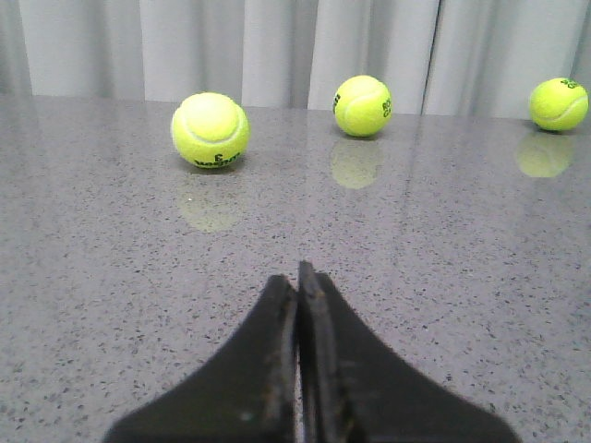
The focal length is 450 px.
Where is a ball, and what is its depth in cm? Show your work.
Location: (210, 128)
Edge pixels: (173, 142), (247, 117)
Size in pixels = √((247 − 173)² + (142 − 117)²) = 78 px
Real size ≈ 6.6 cm
Distance from the camera = focal length × real size ÷ size in pixels = 450 × 6.6 ÷ 78 = 38.1 cm
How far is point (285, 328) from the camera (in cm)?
9.3
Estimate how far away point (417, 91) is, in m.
0.63
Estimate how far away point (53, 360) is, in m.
0.20
